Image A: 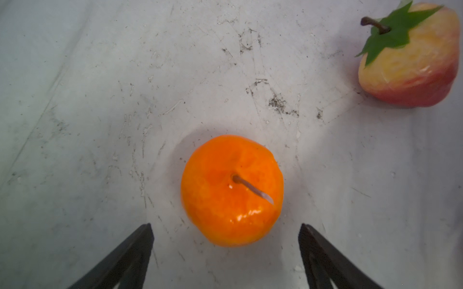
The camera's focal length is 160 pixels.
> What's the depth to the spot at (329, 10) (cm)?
roughly 16.9cm
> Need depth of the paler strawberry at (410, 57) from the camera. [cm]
roughly 10.3cm
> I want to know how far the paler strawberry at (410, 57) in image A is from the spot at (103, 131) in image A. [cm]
roughly 22.5cm
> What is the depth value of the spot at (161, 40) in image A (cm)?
roughly 15.9cm
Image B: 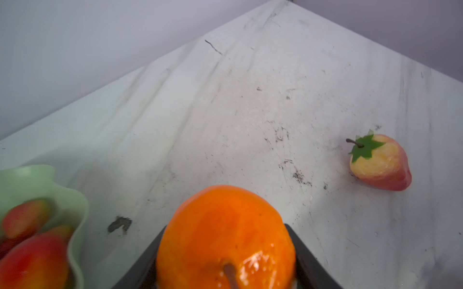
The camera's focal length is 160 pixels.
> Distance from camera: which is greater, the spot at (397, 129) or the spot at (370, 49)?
the spot at (370, 49)
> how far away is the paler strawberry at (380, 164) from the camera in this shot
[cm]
roughly 18.7cm
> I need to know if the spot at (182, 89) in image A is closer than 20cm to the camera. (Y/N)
Y
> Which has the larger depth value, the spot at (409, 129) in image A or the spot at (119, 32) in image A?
the spot at (119, 32) in image A
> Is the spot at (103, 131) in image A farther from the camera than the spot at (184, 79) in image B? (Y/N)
N
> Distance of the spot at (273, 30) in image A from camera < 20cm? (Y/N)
Y
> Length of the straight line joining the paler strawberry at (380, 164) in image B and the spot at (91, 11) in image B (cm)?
roughly 49.9cm
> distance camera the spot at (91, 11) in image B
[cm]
roughly 29.3cm
